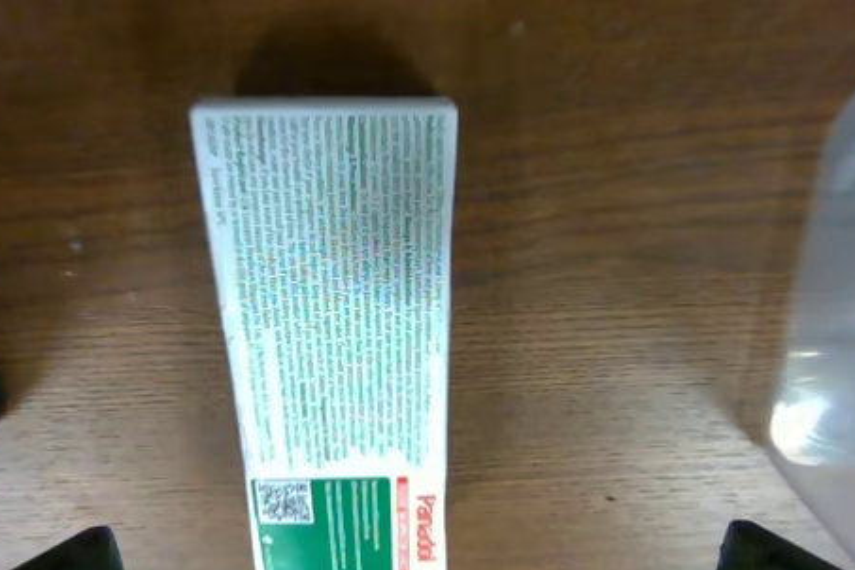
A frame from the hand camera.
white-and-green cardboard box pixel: column 335, row 340
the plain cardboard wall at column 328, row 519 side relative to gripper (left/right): not found
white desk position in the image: not found
